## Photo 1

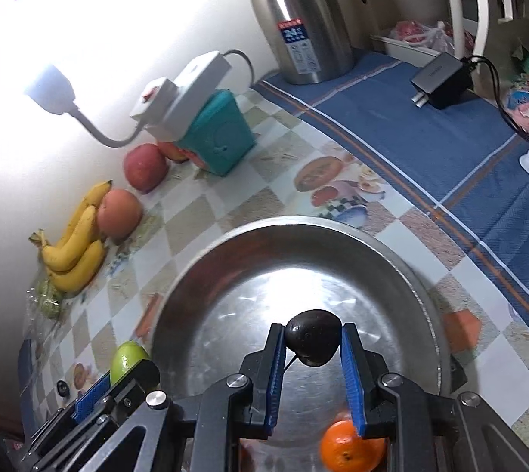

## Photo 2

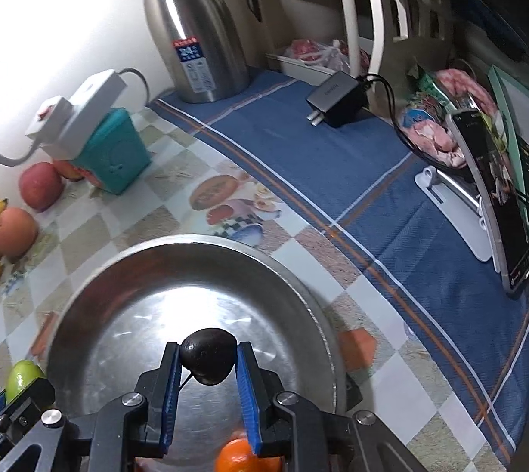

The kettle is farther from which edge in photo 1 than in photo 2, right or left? left
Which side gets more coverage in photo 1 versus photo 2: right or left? left
